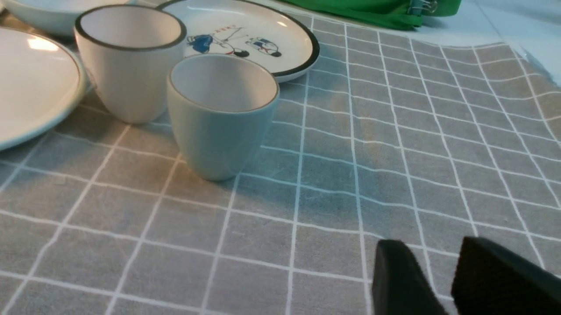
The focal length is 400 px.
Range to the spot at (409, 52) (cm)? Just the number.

54.4

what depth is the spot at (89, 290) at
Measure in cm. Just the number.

22.2

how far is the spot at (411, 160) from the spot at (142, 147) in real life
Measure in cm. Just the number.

23.5

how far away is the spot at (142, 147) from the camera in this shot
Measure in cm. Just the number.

30.9

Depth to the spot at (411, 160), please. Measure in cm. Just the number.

37.0

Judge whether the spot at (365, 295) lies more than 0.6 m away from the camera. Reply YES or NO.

NO.

